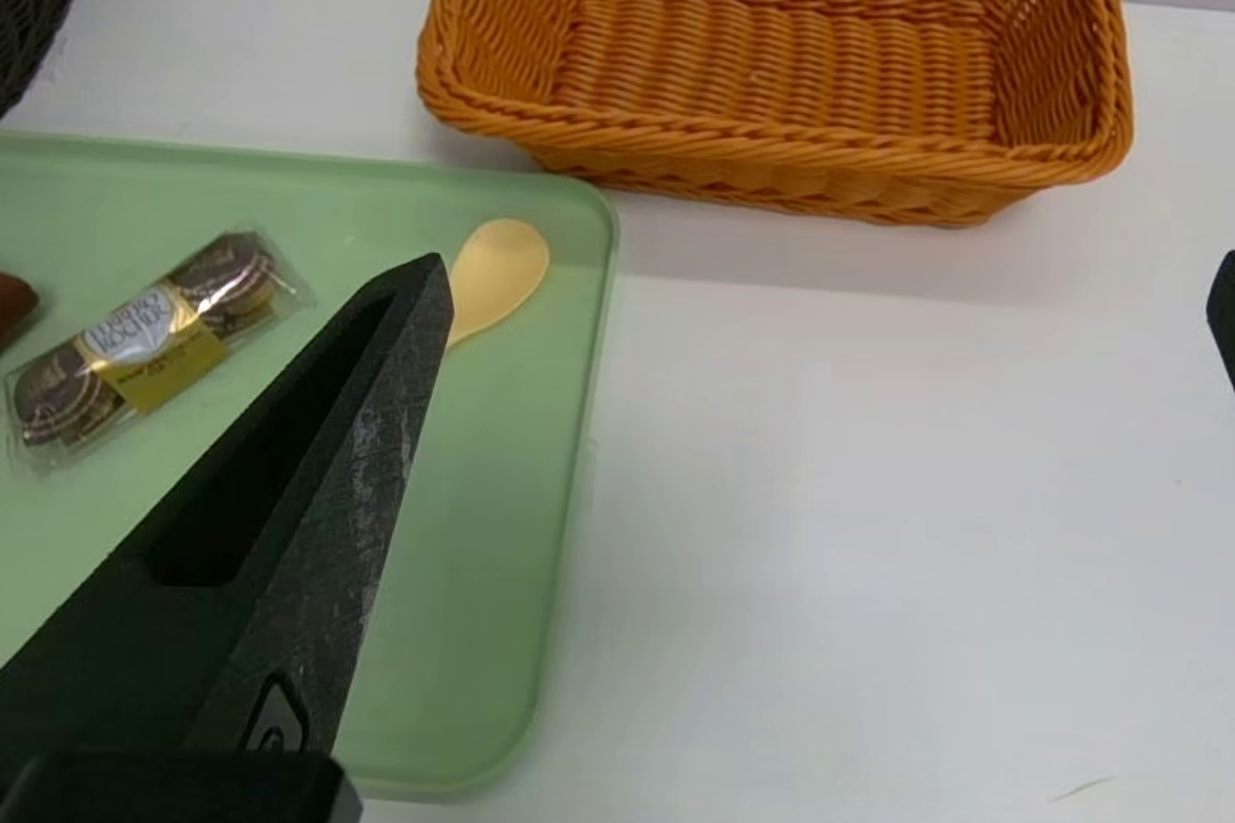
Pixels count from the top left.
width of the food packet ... 0.041 m.
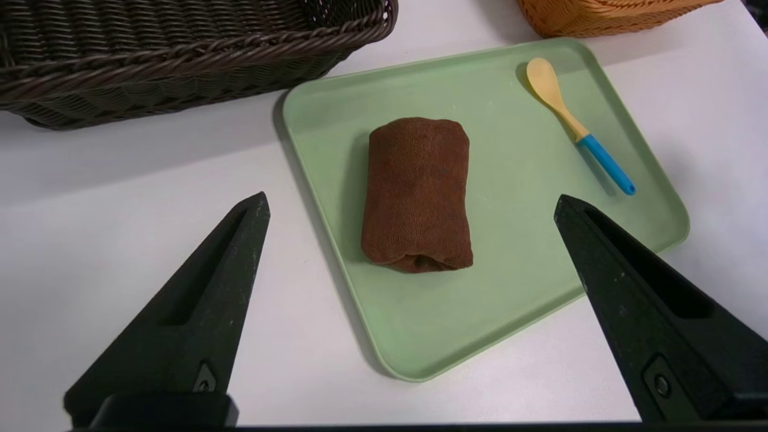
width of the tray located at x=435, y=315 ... 0.270 m.
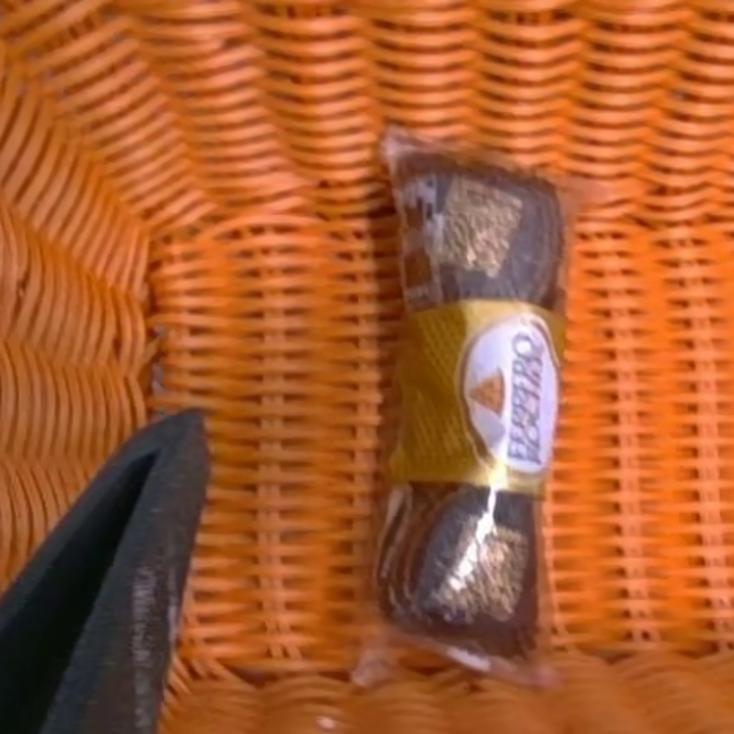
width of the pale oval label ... 0.023 m.
